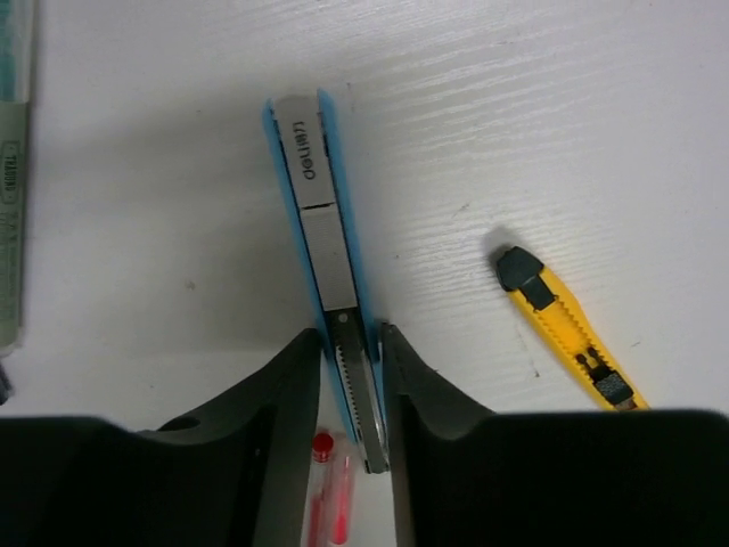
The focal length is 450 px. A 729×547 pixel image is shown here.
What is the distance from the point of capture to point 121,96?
11.4cm

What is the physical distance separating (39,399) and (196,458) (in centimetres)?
15.1

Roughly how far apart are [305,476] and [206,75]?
105mm

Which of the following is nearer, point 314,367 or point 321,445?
point 314,367

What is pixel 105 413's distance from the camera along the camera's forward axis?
6.35 inches

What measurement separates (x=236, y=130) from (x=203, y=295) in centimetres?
5.3

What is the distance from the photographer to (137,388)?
0.16 m

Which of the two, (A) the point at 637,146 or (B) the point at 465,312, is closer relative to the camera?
(A) the point at 637,146

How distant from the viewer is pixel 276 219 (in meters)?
0.13

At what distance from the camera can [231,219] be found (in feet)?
0.43

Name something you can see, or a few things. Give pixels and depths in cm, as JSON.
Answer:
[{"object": "yellow cutter", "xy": [564, 331], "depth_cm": 15.0}, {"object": "red pen", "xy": [321, 499], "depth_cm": 18.6}, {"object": "blue cutter", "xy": [325, 228], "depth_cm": 12.6}, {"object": "table", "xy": [547, 103], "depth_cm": 12.2}]

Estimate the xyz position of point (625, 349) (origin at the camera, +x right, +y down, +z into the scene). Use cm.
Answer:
(9.5, 2.7, 16.4)

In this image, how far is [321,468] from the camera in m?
0.18

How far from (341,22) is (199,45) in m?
0.04

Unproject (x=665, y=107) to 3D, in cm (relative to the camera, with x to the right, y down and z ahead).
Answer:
(8.4, -4.7, 12.4)

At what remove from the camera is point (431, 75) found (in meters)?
0.12

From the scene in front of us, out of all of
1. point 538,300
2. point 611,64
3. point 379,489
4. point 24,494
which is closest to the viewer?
point 24,494

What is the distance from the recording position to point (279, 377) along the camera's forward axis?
3.82 inches
